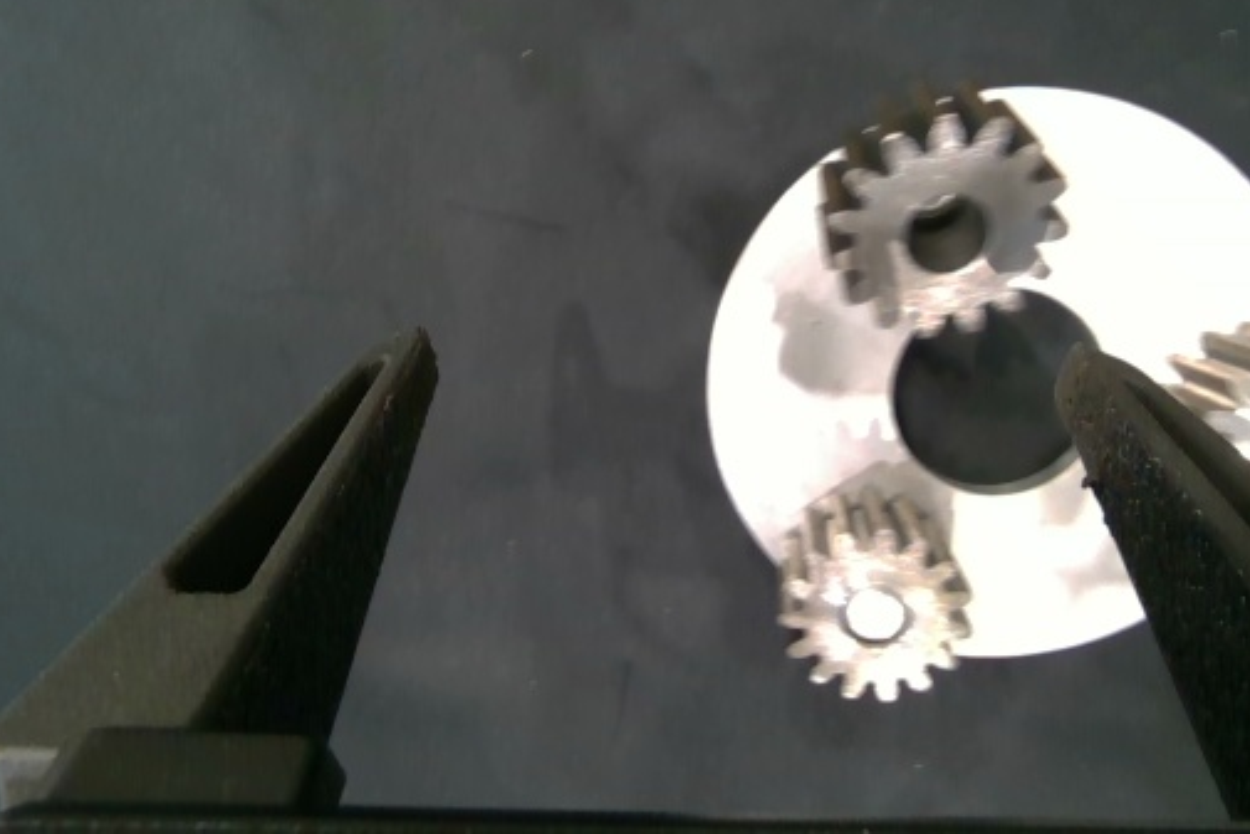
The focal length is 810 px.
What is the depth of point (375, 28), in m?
0.194
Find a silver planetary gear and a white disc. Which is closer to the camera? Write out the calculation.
Silver planetary gear: at (959, 179), depth ~ 13.6 cm
White disc: at (1172, 261), depth ~ 17.6 cm
Compare the depths: 13.6 < 17.6
Answer: silver planetary gear
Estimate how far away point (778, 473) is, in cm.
19.8
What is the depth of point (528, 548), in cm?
21.8
